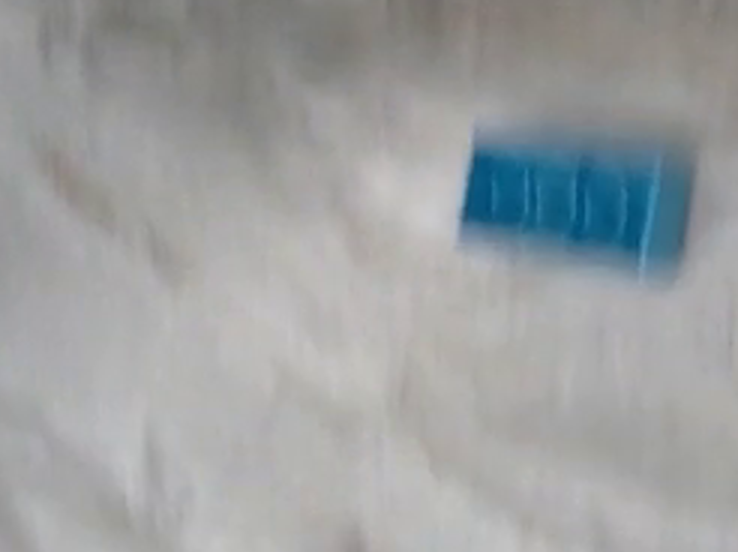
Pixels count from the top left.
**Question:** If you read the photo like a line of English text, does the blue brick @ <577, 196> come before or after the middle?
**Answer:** after

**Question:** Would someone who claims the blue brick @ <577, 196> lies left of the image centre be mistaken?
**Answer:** yes

